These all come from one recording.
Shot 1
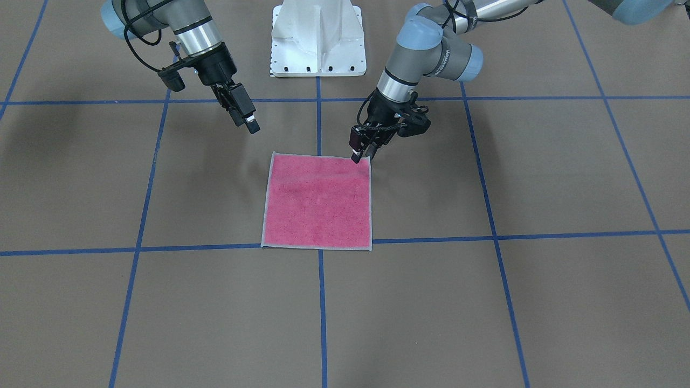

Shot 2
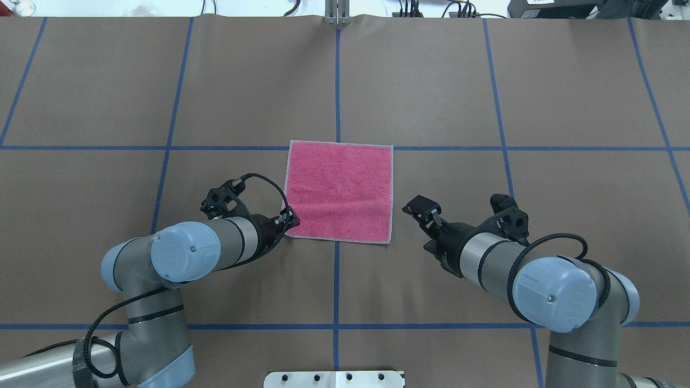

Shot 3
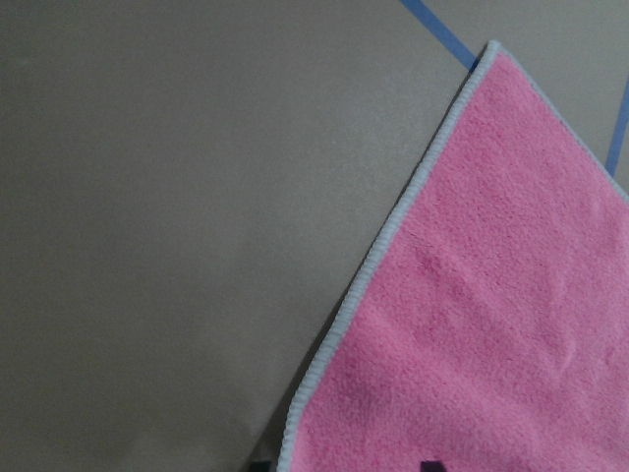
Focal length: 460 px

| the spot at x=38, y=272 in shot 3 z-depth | 13.9 cm. |
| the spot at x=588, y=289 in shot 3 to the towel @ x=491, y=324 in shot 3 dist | 7.8 cm. |
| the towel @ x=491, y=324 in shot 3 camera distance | 21.3 cm. |
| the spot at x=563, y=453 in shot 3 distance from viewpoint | 22.0 cm. |
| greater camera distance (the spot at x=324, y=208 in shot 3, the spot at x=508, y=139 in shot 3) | The spot at x=508, y=139 in shot 3. |
